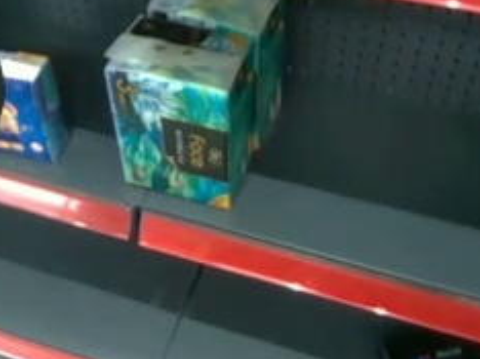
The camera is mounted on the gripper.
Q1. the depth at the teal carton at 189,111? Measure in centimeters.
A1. 66.1

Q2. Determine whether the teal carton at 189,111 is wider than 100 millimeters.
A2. yes

